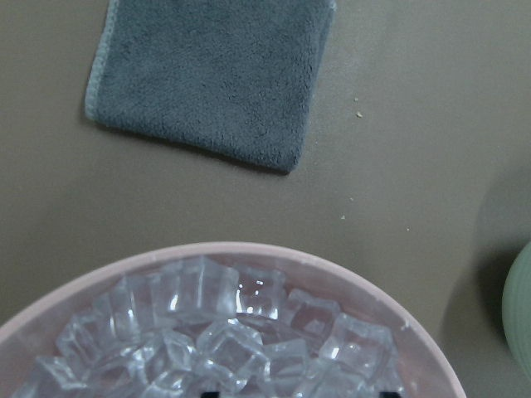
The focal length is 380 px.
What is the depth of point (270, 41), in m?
0.23
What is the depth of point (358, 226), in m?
0.25
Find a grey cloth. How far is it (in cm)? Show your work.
Position in the image: (212, 75)
Endpoints: (101, 37), (313, 87)
Apparent span = √((313 - 101)² + (87 - 37)²) = 218 px
Actual span ≈ 12.1 cm
Depth = focal length × actual span / apparent span = 380 × 12.1 / 218 = 21.1 cm
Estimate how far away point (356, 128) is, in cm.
25.1
